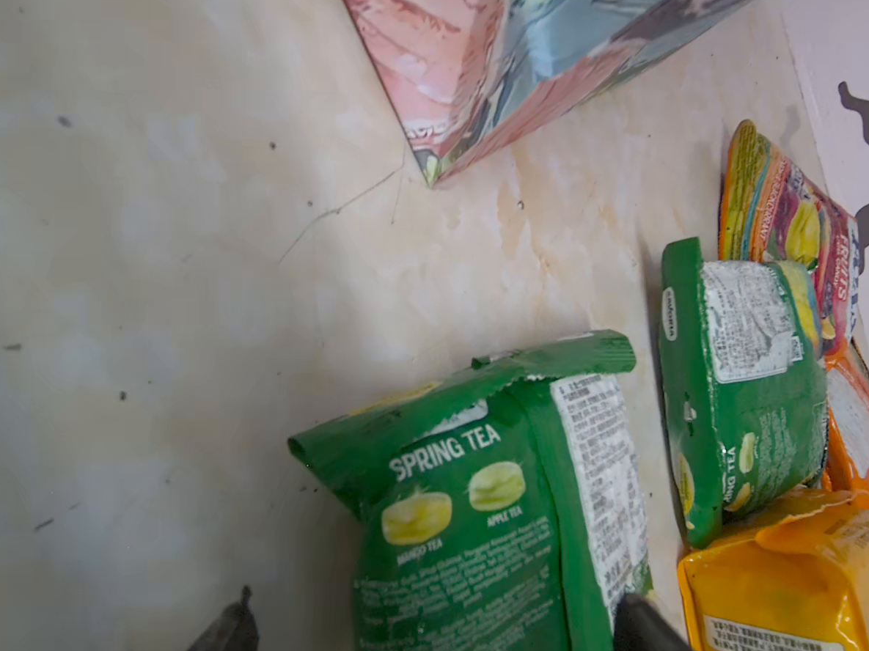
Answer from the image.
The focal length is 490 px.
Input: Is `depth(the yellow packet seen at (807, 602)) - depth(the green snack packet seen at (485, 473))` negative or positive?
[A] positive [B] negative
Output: [A] positive
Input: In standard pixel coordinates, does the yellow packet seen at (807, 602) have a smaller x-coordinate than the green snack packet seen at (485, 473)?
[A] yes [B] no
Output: [B] no
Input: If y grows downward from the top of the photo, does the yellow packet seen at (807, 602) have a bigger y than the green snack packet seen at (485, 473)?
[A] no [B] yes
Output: [B] yes
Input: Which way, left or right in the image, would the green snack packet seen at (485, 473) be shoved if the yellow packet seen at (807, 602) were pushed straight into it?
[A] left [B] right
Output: [A] left
